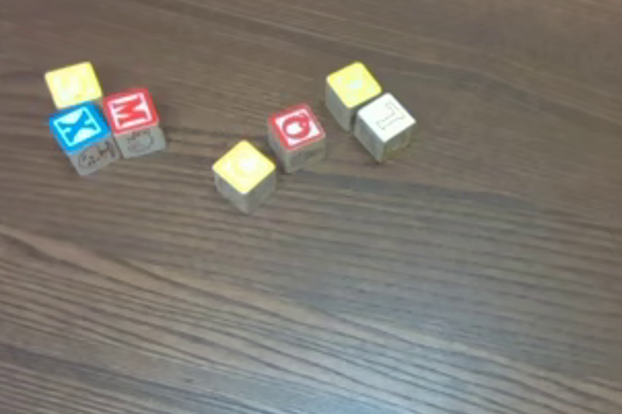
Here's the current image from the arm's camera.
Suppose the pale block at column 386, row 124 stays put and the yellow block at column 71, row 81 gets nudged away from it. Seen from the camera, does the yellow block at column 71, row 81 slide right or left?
left
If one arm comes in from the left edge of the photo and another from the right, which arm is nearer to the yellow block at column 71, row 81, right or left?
left
